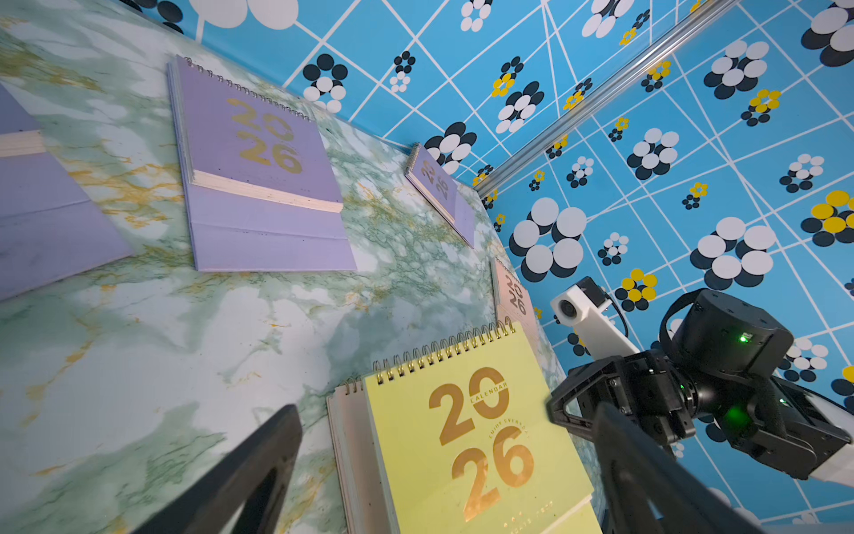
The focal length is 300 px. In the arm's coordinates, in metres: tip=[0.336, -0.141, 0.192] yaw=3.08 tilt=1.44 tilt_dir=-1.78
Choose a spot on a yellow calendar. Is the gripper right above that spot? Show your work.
Yellow calendar: at (481, 468)
Where the gripper would land: (205, 526)
Gap right in the picture ≈ 0.135 m
Gap up in the picture ≈ 0.037 m
Picture right, in the arm's axes = (cos(yaw), sin(yaw)) = (cos(3.08), sin(3.08)) = (-0.998, 0.062)
Picture up, in the arm's axes = (-sin(yaw), cos(yaw)) = (-0.062, -0.998)
Move = gap right × picture right + gap up × picture up = 0.135 × (-0.998, 0.062) + 0.037 × (-0.062, -0.998) = (-0.137, -0.029) m
Target = tip + move = (0.336, -0.141) + (-0.137, -0.029) = (0.199, -0.170) m
Distance to move = √((-0.137)² + (-0.029)²) = 0.140 m
Lined up (within 0.02 m)? 0.140 ≥ 0.02, so no
